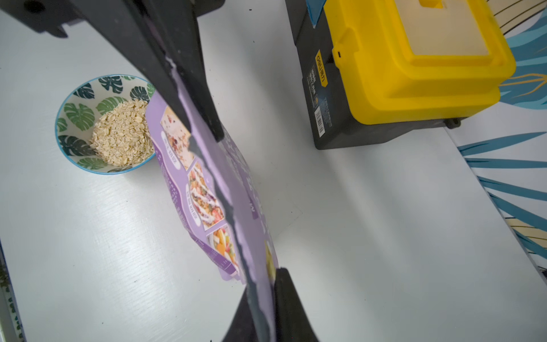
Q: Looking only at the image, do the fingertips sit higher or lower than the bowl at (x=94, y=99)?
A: Lower.
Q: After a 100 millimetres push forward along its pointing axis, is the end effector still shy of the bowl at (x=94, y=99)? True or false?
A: True.
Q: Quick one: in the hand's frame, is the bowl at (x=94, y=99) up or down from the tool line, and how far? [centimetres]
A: 5.2 centimetres up.
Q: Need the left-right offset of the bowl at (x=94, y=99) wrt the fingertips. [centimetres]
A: 22.7 centimetres to the left.
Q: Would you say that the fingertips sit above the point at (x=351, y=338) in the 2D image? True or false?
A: True.
